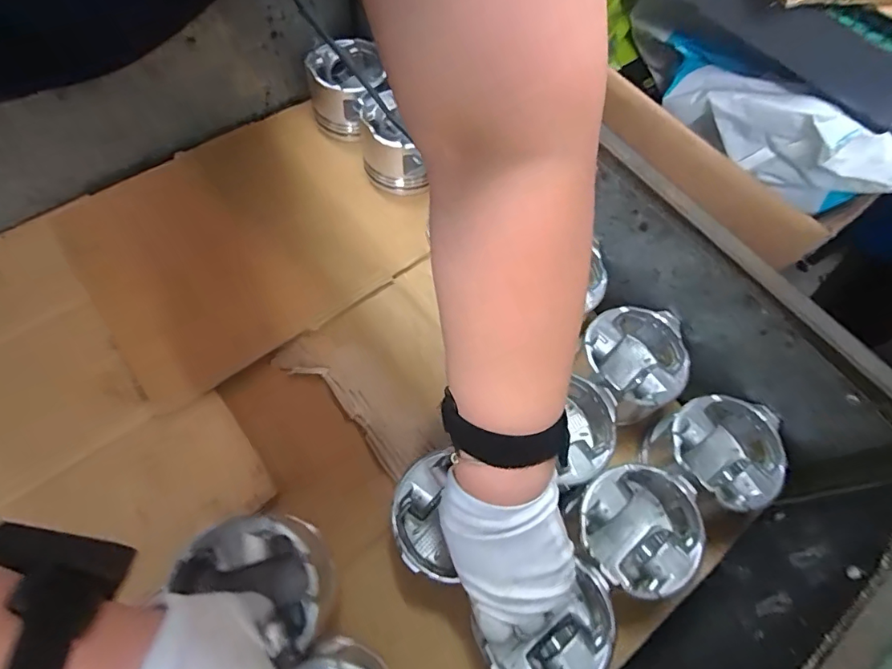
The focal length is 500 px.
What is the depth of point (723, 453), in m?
0.422
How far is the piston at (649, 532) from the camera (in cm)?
42.3
